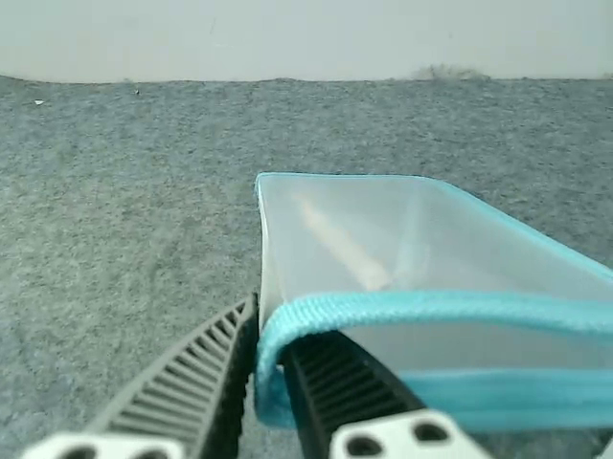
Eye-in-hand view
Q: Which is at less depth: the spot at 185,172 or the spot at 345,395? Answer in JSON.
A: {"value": "spot at 345,395"}
